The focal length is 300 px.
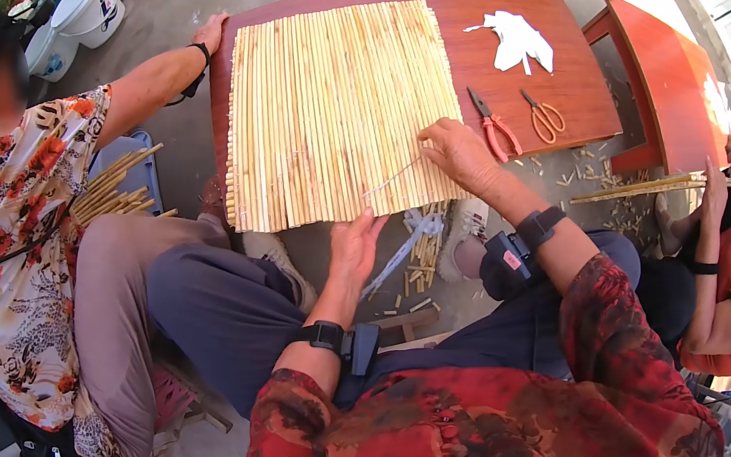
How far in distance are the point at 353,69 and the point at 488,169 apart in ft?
0.96

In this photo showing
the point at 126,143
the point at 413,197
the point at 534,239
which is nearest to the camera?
the point at 534,239

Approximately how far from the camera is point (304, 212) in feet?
1.46

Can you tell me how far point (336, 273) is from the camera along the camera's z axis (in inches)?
16.06

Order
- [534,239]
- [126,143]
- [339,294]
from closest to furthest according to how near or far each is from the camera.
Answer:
1. [534,239]
2. [339,294]
3. [126,143]

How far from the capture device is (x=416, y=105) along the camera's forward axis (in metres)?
0.48

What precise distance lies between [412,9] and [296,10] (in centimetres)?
23.4

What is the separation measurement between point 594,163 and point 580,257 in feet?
2.23

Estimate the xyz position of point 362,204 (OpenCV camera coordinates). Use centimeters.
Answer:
(-0.4, -3.6, 45.8)

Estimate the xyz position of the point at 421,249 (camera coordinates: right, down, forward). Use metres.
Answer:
(0.129, 0.049, 0.690)

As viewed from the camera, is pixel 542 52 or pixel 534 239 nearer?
pixel 534 239

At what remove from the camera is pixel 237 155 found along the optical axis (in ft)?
1.44

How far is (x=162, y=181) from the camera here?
2.286 feet

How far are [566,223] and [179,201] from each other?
84.5cm

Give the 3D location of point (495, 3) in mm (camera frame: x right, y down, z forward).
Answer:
(302, -515, 502)

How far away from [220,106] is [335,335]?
43.0 centimetres

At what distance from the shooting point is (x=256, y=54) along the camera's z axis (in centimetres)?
46.6

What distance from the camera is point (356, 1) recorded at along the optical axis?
47.9 centimetres

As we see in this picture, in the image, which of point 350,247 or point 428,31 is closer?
point 350,247

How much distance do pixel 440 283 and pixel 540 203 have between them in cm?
40.5

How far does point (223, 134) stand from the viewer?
461mm

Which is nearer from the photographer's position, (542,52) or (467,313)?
(542,52)

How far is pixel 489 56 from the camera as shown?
1.669 feet
